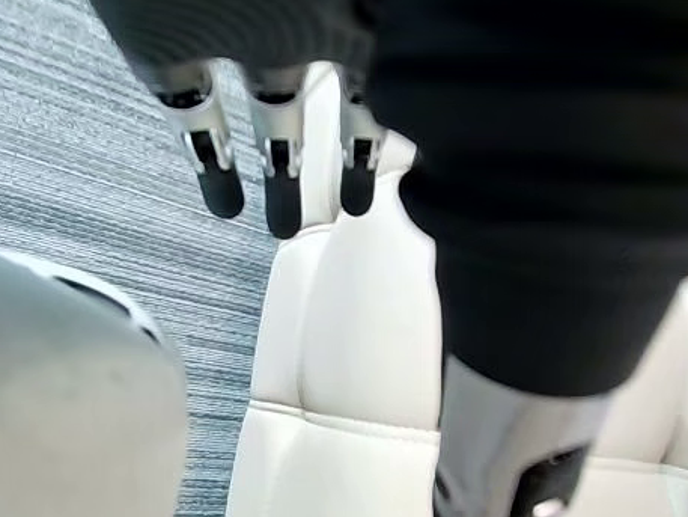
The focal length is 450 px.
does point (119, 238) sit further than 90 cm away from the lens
Nope
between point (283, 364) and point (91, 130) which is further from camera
point (91, 130)
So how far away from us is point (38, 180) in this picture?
About 55.9 cm from the camera.
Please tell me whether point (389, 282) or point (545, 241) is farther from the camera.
Point (389, 282) is more distant.
